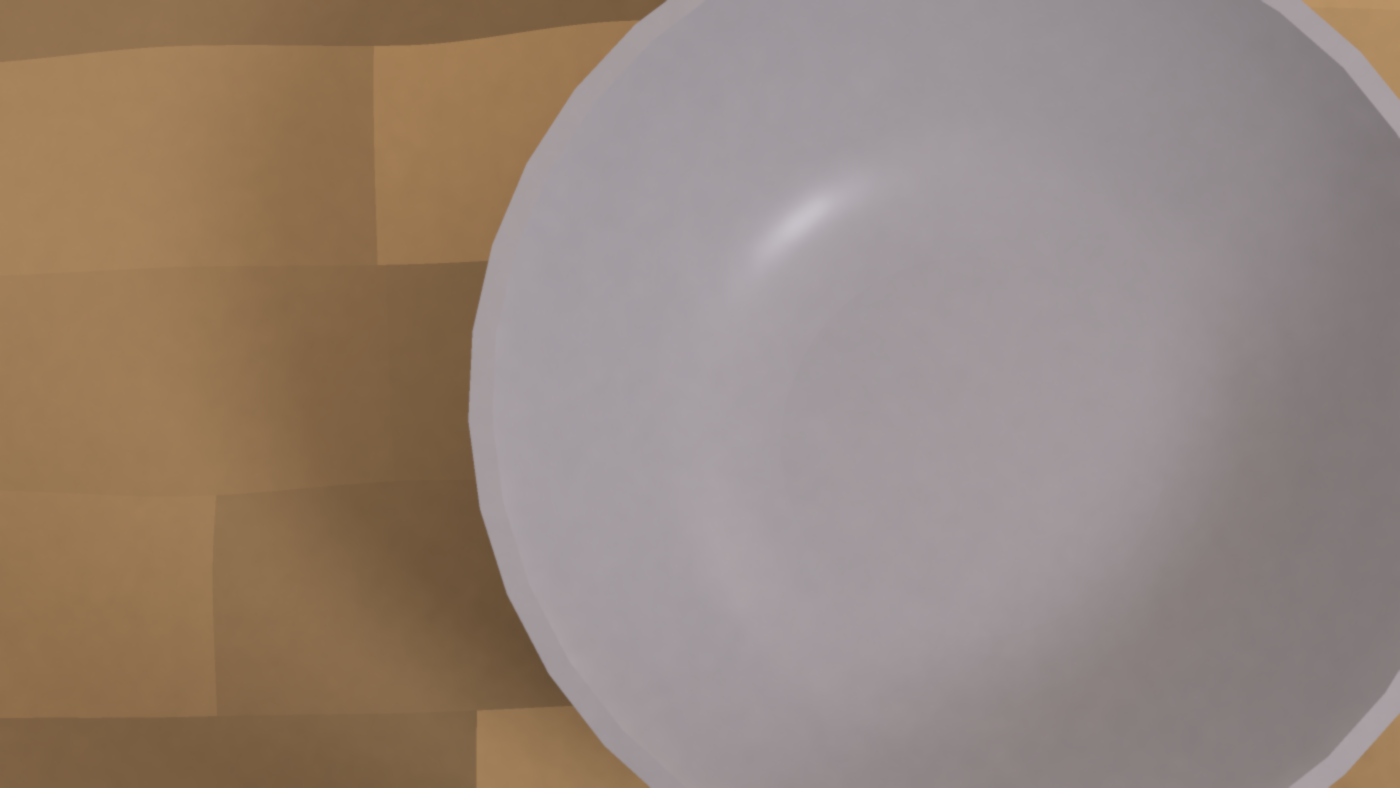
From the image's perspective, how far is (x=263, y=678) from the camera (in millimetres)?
785

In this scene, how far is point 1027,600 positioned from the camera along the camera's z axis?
78.2cm

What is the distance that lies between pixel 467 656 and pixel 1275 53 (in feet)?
0.434

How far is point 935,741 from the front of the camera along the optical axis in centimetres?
77.4

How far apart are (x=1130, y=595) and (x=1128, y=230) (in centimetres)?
4.9

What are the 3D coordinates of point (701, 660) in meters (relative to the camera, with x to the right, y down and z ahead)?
(0.000, 0.034, 0.771)

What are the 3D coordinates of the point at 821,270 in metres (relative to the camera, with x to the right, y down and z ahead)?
(0.016, -0.016, 0.789)

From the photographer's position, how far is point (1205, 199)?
783 mm

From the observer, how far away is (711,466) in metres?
0.785

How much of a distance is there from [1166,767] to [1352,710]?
0.097 ft

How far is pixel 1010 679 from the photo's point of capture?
780 millimetres

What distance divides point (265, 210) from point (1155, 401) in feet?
0.398

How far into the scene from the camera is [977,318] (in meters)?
0.788

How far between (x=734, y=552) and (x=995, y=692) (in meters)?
0.039

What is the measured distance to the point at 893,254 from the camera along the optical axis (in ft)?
2.591

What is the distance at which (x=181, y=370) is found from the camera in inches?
31.18

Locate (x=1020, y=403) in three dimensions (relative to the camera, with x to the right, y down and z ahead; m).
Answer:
(0.042, 0.001, 0.786)

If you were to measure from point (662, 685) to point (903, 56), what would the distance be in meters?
0.089
